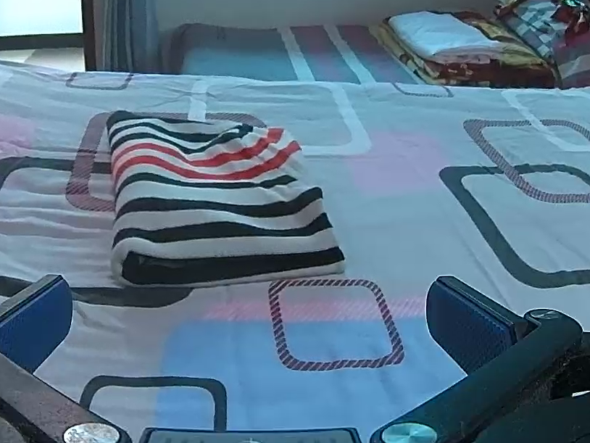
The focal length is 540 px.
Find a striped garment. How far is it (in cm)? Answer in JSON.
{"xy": [212, 204], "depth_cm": 53.2}
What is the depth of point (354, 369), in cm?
41.6
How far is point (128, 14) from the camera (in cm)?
214.4
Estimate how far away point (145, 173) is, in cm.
56.0
